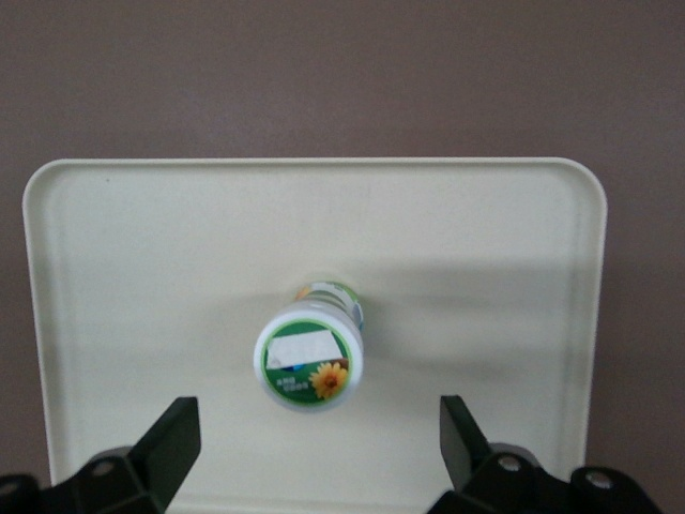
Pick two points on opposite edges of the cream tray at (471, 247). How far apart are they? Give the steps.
Real size ≈ 39.6 cm
Edges: (36, 336), (594, 336)
Size in pixels = 594 − 36 = 558 px
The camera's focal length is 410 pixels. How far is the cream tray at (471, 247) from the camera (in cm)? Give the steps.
Distance = focal length × real size / size in pixels = 410 × 39.6 / 558 = 29.1 cm
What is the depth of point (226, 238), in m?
0.287
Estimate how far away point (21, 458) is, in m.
0.321
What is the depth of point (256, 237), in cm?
28.5
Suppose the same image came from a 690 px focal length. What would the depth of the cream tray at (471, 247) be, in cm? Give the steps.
Distance = focal length × real size / size in pixels = 690 × 39.6 / 558 = 49.0 cm
